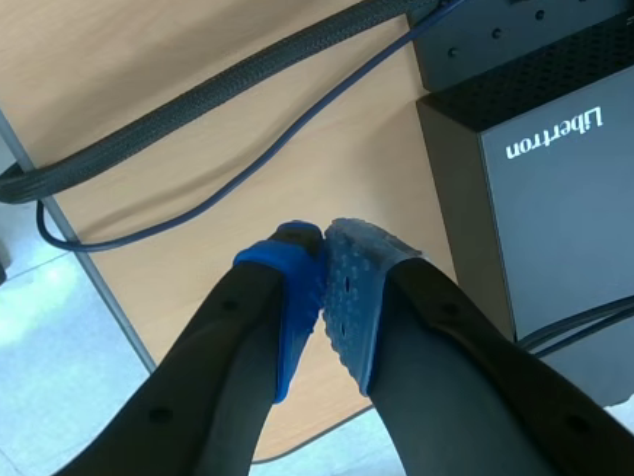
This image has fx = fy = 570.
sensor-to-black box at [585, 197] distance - 34.1 cm.
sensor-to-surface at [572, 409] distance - 7.1 cm.
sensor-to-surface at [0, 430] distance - 125.3 cm.
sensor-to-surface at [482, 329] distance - 8.7 cm.
